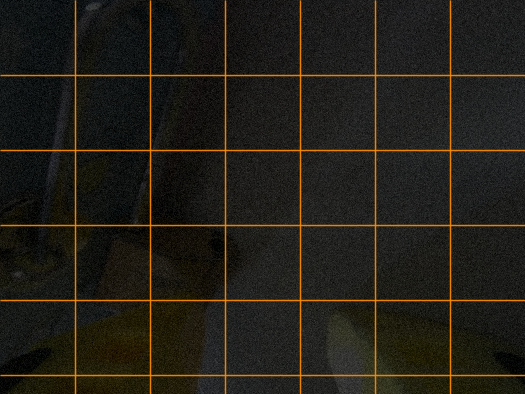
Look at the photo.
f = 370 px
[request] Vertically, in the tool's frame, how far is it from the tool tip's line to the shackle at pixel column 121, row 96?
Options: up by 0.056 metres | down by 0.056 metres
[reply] up by 0.056 metres
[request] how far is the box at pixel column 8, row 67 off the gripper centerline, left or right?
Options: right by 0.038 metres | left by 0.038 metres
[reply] left by 0.038 metres
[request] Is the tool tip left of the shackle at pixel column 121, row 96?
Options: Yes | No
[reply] No
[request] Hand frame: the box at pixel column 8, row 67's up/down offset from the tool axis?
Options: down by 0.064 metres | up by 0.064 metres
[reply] up by 0.064 metres
